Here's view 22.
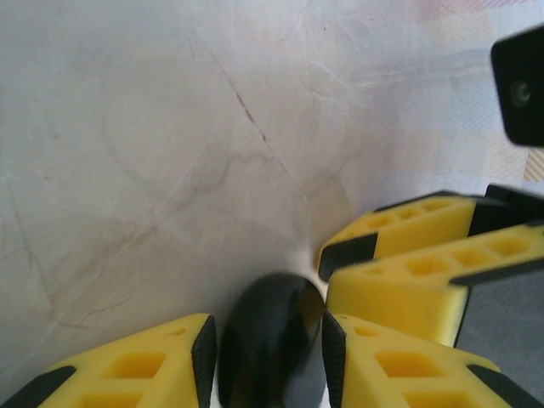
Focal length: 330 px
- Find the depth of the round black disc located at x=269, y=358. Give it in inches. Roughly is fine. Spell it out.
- three inches
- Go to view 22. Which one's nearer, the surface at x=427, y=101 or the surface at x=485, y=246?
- the surface at x=485, y=246
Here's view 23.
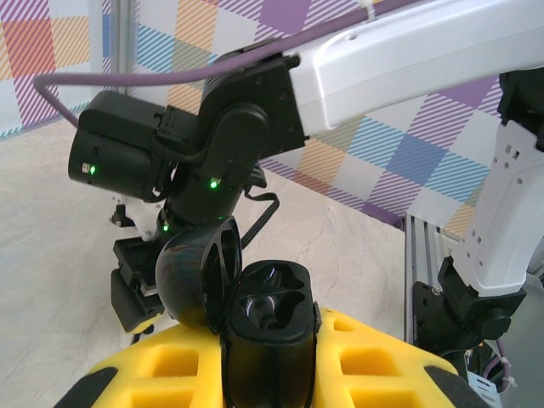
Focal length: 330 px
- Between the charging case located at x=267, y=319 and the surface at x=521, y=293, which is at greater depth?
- the surface at x=521, y=293
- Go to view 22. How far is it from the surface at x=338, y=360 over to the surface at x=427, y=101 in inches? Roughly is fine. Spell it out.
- seven inches
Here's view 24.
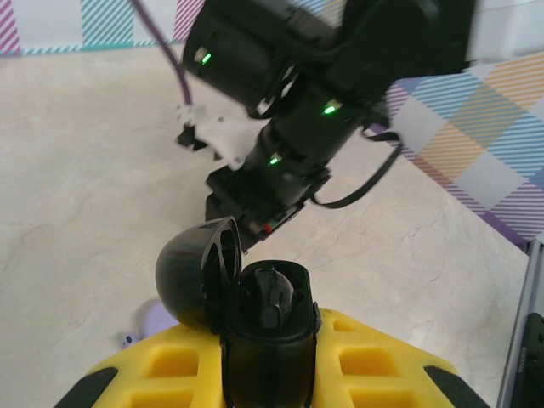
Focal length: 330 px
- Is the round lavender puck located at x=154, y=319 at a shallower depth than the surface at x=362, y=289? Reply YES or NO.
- YES
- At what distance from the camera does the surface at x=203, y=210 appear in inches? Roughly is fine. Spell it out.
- fifteen inches
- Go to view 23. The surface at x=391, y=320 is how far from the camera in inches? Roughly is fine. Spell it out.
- nineteen inches
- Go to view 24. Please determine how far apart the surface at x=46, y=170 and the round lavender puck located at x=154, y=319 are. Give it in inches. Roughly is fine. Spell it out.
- eight inches
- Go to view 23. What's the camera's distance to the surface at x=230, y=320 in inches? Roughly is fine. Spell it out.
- three inches
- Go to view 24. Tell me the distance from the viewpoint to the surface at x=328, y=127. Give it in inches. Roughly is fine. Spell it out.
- nine inches
